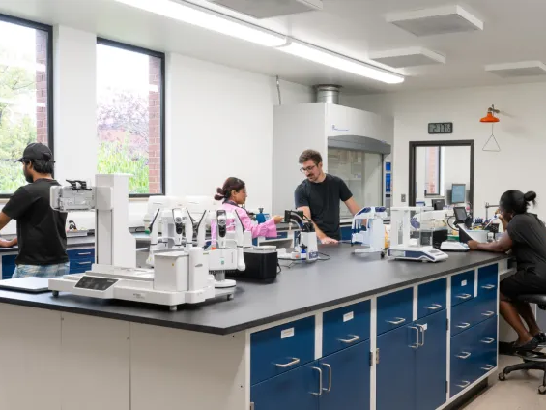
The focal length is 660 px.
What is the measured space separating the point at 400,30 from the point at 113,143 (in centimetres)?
271

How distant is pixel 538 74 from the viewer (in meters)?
7.34

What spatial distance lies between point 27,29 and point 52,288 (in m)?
3.33

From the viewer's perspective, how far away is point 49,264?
362cm

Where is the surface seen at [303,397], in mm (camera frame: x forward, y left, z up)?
(2531, -118, -737)

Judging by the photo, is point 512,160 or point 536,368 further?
point 512,160

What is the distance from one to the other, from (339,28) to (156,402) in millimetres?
3872

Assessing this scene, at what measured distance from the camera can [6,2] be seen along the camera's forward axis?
470 cm

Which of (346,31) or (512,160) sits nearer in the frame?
(346,31)

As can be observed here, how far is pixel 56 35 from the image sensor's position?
5.35 meters

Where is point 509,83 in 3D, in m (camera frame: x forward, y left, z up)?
(8.39, -2.98, 1.53)

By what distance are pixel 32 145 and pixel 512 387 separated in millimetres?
3405

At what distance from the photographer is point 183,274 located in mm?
2366

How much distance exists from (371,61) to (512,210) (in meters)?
2.78

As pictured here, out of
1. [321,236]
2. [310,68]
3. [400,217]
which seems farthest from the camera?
[310,68]

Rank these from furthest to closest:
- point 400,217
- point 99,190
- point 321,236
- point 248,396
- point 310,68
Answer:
point 310,68
point 321,236
point 400,217
point 99,190
point 248,396

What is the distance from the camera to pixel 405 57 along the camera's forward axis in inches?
243

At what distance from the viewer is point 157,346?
2.39 meters

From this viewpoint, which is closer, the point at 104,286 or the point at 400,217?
the point at 104,286

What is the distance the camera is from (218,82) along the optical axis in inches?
277

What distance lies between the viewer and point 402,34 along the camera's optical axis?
566cm

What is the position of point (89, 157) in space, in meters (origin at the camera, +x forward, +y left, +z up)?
(5.65, 1.58, 0.41)

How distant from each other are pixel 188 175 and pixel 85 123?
4.46 ft
